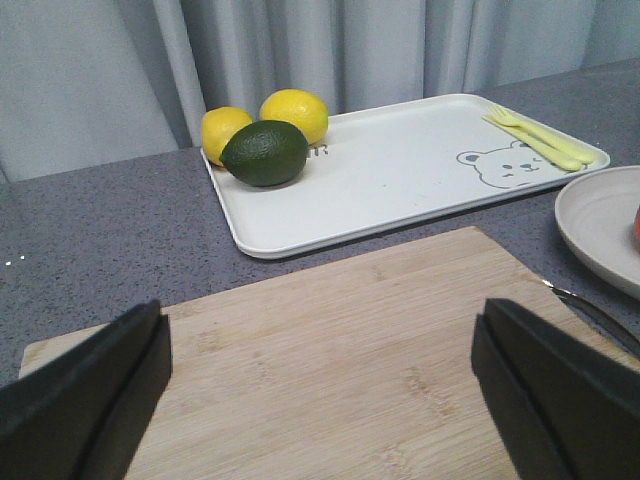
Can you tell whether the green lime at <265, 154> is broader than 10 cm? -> Nope
